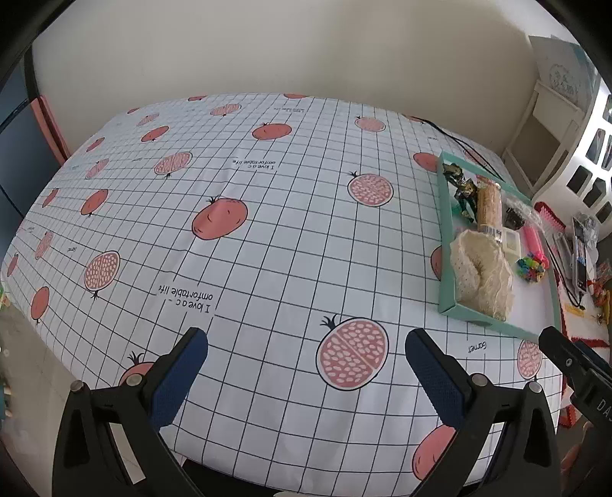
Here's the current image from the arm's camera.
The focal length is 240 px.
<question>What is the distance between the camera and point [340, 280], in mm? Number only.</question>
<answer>232</answer>
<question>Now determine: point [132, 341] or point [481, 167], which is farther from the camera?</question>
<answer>point [481, 167]</answer>
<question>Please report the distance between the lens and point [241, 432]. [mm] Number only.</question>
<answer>156</answer>
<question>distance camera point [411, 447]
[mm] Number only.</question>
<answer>148</answer>
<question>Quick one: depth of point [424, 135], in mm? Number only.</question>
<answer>407</answer>
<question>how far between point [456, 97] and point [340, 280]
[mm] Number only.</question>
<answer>623</answer>
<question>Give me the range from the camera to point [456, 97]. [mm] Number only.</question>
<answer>415</answer>
